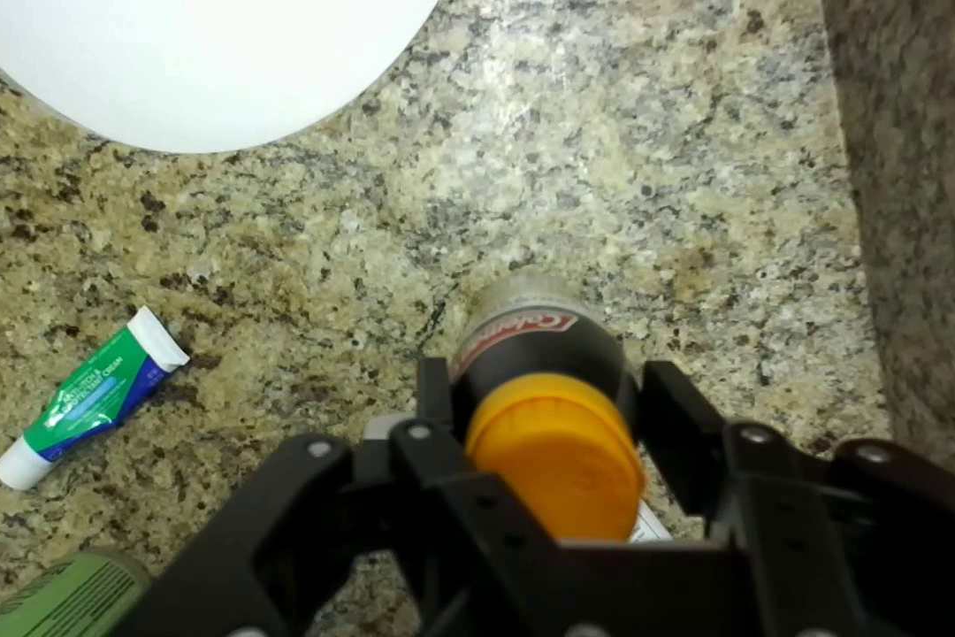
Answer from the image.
gripper opening for the small toothpaste tube ... 3.4 cm
the small toothpaste tube length ... 11.6 cm
distance from camera to the small toothpaste tube ... 33.8 cm
